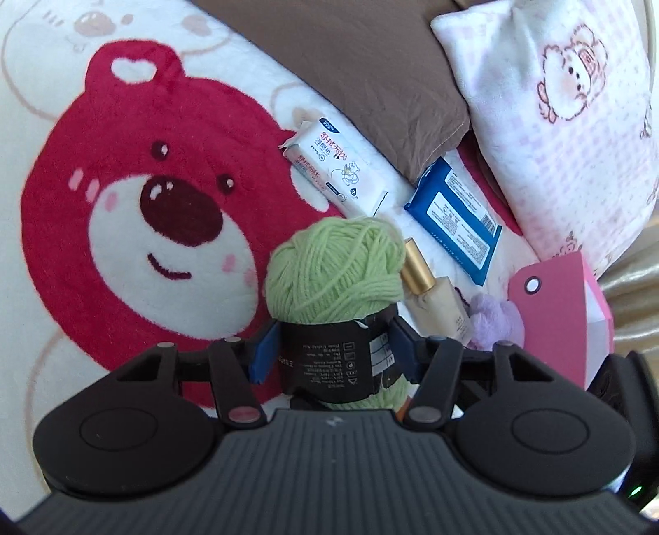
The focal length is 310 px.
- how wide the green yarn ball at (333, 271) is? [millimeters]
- My estimate is 67 mm.
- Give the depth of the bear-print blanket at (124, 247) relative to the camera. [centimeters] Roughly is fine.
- Roughly 14 cm from the viewpoint.
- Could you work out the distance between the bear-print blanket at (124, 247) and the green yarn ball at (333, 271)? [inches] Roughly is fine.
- Best guess: 5 in.
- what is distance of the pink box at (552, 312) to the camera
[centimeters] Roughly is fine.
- Somewhere near 28 cm.
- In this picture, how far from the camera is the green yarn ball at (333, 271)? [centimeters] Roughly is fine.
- It's roughly 14 cm from the lens.
